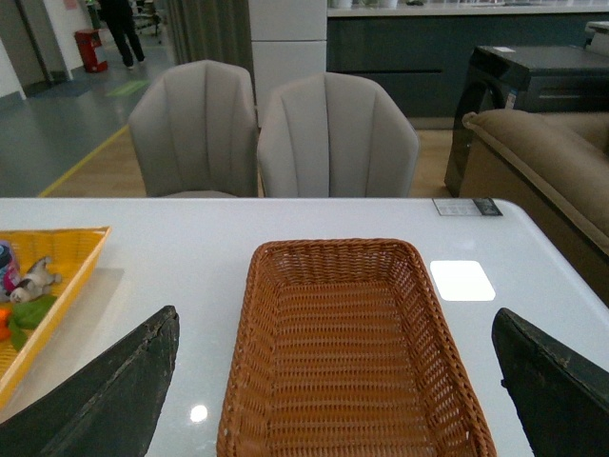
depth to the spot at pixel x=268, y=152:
1.026 m
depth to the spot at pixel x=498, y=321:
0.098 m
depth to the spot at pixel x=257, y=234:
0.720 m
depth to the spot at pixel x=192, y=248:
0.688 m
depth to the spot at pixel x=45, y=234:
0.619 m
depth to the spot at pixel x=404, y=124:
1.003 m
